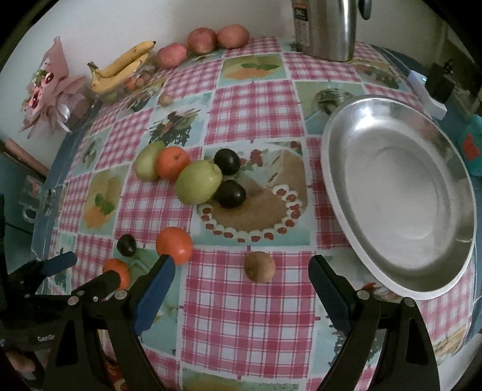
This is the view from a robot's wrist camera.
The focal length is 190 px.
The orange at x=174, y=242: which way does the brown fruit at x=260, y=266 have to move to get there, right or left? left
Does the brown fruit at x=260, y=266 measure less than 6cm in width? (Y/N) Y.
